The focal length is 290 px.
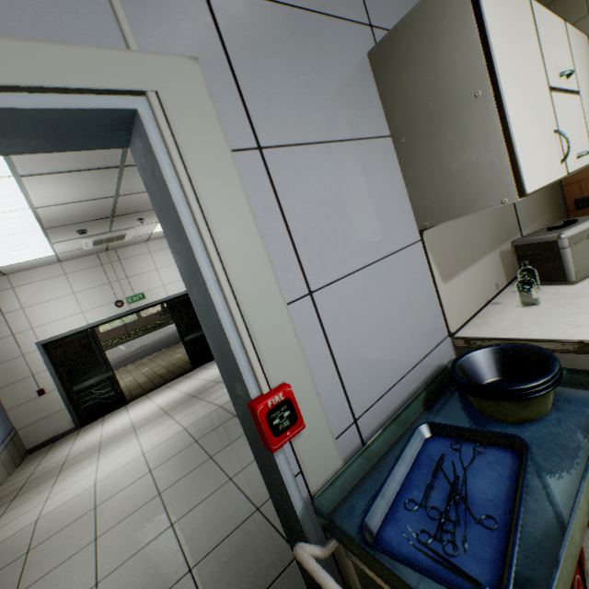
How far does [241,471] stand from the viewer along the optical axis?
253 cm

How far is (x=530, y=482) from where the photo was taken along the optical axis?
2.52ft

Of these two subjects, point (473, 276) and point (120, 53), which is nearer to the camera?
point (120, 53)

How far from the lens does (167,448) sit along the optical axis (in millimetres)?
3365

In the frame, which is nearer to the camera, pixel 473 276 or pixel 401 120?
pixel 401 120

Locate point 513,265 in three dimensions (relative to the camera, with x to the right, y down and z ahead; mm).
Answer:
(1455, -193, 1960)

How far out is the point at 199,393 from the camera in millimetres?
5328

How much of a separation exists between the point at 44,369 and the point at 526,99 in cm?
910

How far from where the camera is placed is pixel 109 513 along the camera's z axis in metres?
2.60

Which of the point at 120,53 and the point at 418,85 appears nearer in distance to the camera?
the point at 120,53

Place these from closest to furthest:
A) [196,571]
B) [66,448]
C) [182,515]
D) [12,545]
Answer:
[196,571]
[182,515]
[12,545]
[66,448]

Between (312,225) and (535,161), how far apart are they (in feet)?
2.97

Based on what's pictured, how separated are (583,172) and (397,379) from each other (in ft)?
9.88

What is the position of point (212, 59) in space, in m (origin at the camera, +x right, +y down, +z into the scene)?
(-0.24, -0.69, 0.86)

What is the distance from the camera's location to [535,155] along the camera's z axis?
113 cm

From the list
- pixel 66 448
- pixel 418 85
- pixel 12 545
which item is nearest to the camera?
pixel 418 85

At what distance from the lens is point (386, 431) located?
3.49 ft

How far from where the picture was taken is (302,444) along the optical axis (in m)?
0.90

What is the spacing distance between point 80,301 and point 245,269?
8.26 meters

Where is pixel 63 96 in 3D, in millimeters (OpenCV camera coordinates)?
(-514, -442, 656)

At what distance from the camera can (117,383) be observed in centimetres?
777

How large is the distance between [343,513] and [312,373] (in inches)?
16.0

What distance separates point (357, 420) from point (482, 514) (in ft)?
1.38
